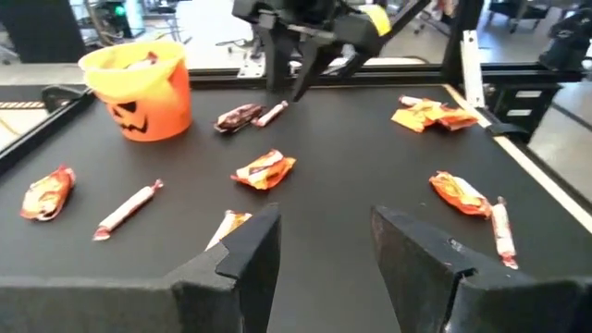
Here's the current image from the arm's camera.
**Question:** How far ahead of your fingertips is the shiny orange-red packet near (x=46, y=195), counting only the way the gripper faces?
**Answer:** 20.9 cm.

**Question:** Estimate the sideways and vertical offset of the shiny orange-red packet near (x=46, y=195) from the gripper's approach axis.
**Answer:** 29.7 cm left and 8.8 cm down.

